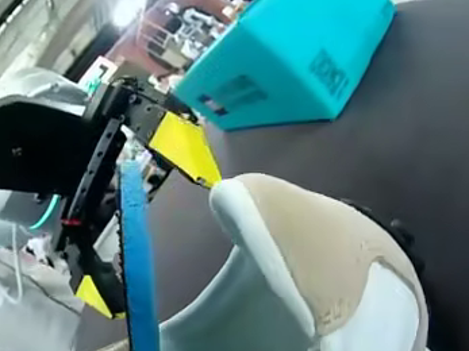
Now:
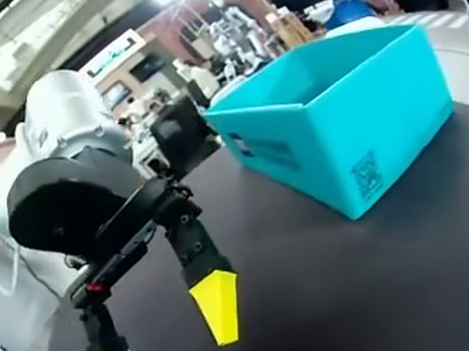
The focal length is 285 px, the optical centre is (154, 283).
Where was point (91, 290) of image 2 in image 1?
[68, 225]
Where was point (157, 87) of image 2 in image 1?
hidden
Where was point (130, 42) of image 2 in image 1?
[103, 69]
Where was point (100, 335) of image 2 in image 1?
[80, 260]
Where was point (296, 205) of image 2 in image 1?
[278, 135]
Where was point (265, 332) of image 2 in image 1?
hidden
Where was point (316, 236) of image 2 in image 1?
[303, 148]
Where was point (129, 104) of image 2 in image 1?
hidden
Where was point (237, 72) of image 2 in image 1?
hidden
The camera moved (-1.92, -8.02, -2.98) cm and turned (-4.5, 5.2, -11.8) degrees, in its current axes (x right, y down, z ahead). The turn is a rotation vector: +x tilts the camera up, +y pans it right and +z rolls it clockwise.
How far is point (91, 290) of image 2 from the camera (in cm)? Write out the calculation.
In image 1: (68, 225)
Lens distortion: small
Corrected for the turn = (68, 225) rotated by (4.5, -5.2, 11.8) degrees = (54, 179)
Shift in y = 179 - 290 = -111 px
Pixels from centre = 179 - 283 = -104 px
Depth = (focal length × move down - pixels from centre × move ahead) / shift = (285 × (-8.02) - (-104) × (-2.98)) / (-111) = (-2285.7 - 309.92) / (-111) = -2595.62 / (-111) = 23.4 cm
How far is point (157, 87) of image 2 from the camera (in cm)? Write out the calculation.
In image 1: hidden, so can't triangulate
Depth by eye ≈ 515.2 cm
